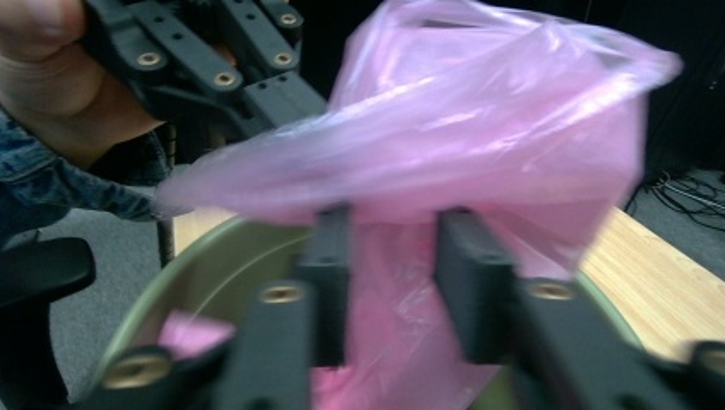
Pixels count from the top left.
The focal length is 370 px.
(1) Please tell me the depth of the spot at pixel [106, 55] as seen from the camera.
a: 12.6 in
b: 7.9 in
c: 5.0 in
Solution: c: 5.0 in
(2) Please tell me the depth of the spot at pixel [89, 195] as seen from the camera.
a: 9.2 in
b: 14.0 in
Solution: a: 9.2 in
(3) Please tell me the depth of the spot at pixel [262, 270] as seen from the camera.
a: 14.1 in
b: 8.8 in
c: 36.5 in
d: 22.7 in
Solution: b: 8.8 in
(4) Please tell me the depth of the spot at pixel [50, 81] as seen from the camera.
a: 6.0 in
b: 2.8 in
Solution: a: 6.0 in
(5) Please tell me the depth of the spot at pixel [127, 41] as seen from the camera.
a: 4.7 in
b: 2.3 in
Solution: a: 4.7 in
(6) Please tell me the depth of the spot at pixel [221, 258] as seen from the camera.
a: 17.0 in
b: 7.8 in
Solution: b: 7.8 in
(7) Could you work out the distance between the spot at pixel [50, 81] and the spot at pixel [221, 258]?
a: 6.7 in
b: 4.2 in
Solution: b: 4.2 in
